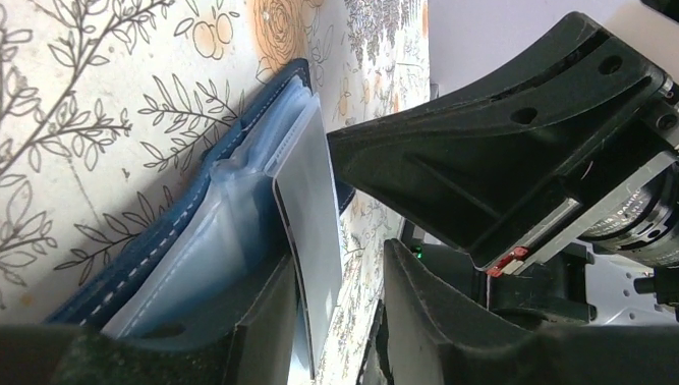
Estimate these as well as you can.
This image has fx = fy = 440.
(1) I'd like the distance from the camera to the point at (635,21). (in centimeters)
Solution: 17.3cm
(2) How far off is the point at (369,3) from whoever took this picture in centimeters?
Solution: 26.2cm
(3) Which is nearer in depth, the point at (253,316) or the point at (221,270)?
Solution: The point at (253,316)
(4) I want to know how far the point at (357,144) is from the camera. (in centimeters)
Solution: 17.1cm
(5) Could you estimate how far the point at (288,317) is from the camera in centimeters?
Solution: 12.6cm
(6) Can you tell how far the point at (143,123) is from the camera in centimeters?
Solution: 9.6cm
